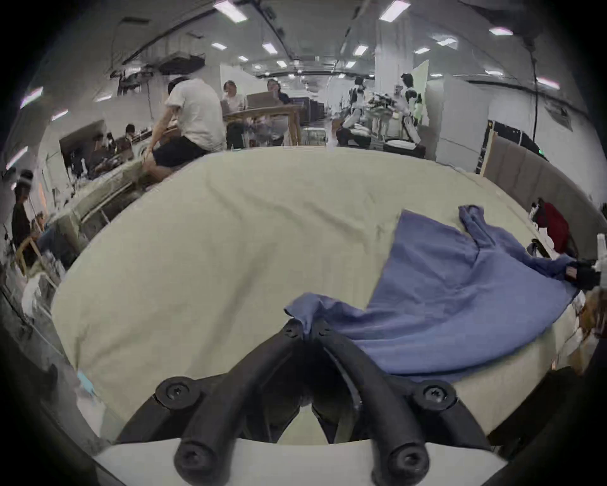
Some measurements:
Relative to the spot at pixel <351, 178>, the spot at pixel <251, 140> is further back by 172.9 cm.
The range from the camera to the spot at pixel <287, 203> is 39.1 cm.
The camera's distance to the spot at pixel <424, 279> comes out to 19.7 cm.
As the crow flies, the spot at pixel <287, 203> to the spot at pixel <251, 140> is 242.2 cm.
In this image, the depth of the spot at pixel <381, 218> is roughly 34.4 cm.
